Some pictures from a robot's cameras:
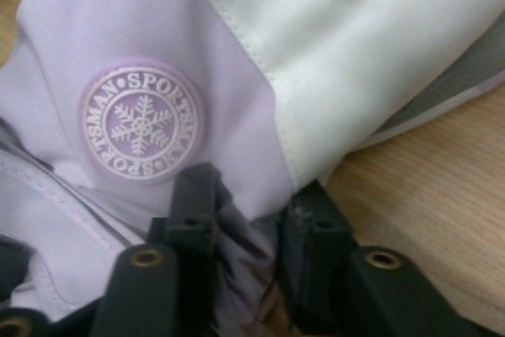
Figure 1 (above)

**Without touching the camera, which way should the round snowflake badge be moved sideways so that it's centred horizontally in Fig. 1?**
right

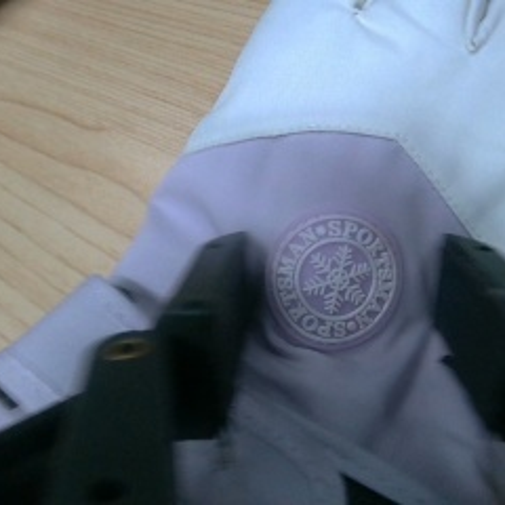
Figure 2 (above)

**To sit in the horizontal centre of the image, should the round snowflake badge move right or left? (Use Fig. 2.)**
left

